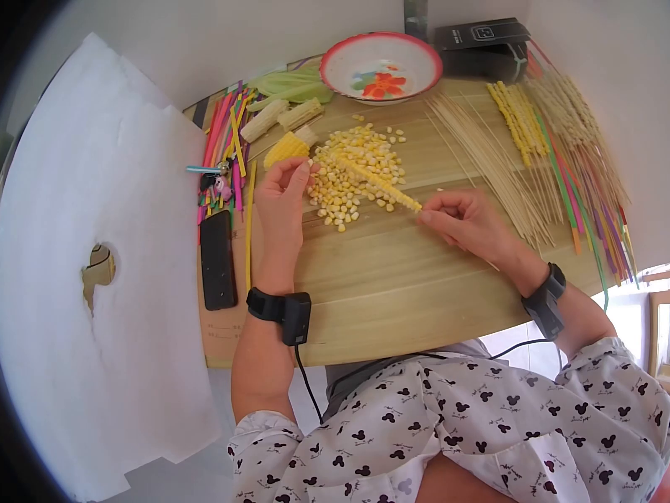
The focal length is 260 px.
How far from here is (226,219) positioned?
406 millimetres

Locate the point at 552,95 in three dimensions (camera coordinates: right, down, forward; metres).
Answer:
(0.388, -0.296, 0.275)

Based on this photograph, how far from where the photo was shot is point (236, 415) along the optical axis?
294mm

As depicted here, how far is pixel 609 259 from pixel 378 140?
0.45 meters

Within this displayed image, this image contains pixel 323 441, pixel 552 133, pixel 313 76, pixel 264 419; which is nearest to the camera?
pixel 323 441

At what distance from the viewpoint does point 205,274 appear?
0.40 m

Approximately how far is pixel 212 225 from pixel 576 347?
61.0cm

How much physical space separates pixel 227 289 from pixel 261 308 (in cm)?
10.4

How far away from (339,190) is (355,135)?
97 mm

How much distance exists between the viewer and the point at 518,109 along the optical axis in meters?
0.31

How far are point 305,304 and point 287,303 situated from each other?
0.02 m

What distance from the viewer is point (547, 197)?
0.958ft

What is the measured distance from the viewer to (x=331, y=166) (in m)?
0.38

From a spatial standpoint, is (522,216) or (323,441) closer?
(323,441)

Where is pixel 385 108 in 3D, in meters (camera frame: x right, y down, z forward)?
(0.080, -0.250, 0.392)

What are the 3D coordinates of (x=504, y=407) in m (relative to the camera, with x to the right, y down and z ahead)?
(0.168, 0.166, 0.185)

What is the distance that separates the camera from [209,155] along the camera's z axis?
1.446 feet

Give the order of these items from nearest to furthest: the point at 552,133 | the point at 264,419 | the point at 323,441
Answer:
the point at 323,441
the point at 264,419
the point at 552,133

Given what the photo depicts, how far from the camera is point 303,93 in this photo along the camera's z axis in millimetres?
417

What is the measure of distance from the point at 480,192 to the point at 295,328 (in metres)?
0.28

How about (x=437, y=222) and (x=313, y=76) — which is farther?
(x=313, y=76)

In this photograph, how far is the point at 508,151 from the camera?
0.32 metres

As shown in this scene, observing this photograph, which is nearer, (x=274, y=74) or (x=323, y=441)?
(x=323, y=441)
